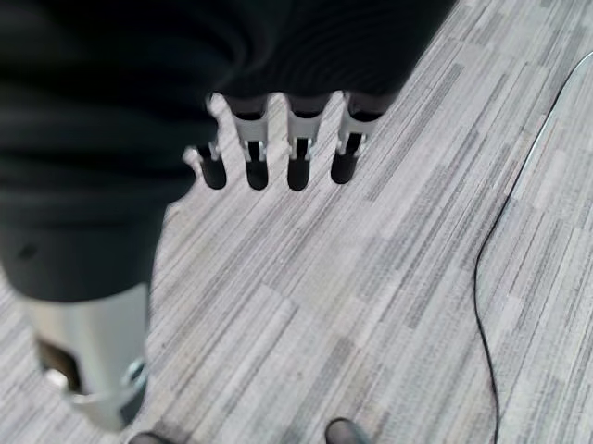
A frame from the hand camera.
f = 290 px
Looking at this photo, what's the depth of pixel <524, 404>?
Depth: 48.1 cm.
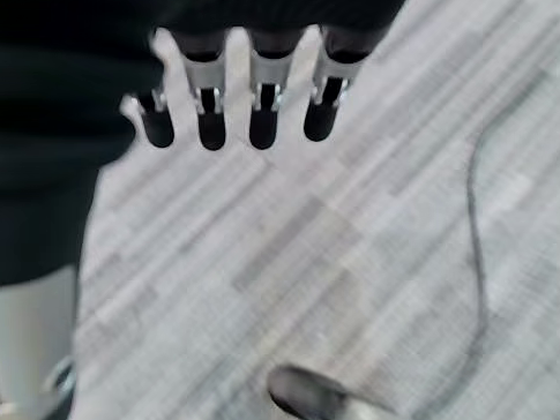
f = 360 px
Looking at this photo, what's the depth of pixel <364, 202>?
Depth: 61.8 cm.
